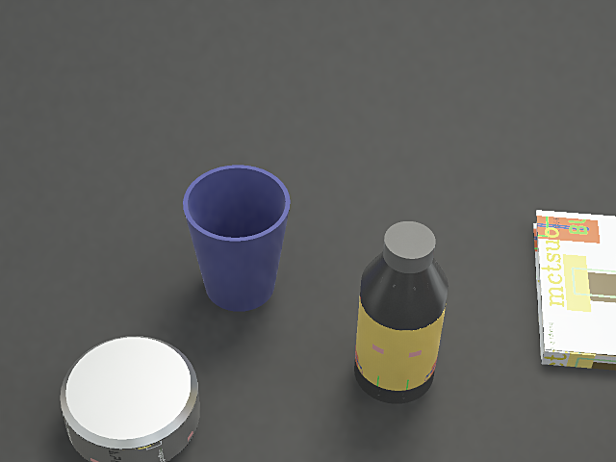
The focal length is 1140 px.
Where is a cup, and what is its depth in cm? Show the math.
Pixel: (238, 215)
Edges: (217, 304), (243, 166)
Size in pixels = sqrt((243 - 217)^2 + (304 - 166)^2) = 140 px
Physical size: about 9.8 cm
Distance from the camera = focal length * physical size / size in pixels = 1140 * 9.8 / 140 = 79.8 cm
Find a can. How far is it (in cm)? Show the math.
Pixel: (131, 401)
Edges: (61, 398), (198, 398)
Size in pixels = 198 - 61 = 137 px
Physical size: about 8.4 cm
Distance from the camera = focal length * physical size / size in pixels = 1140 * 8.4 / 137 = 69.9 cm
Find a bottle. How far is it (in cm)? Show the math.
Pixel: (400, 316)
Edges: (359, 306), (443, 318)
Size in pixels = sqrt((443 - 359)^2 + (318 - 306)^2) = 85 px
Physical size: about 5.2 cm
Distance from the camera = focal length * physical size / size in pixels = 1140 * 5.2 / 85 = 69.7 cm
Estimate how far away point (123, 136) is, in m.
0.91
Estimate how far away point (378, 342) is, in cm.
70.0
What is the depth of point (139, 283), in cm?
80.8
